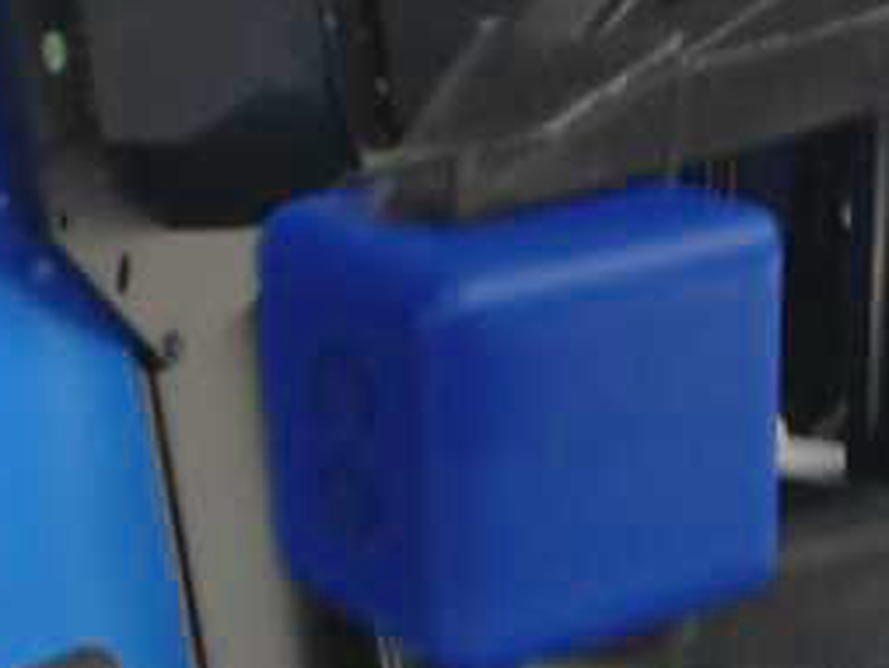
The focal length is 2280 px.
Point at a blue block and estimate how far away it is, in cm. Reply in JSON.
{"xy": [519, 407], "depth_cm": 20.9}
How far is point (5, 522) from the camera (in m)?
0.628
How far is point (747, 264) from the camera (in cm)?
22.0
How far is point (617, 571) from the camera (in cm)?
22.1
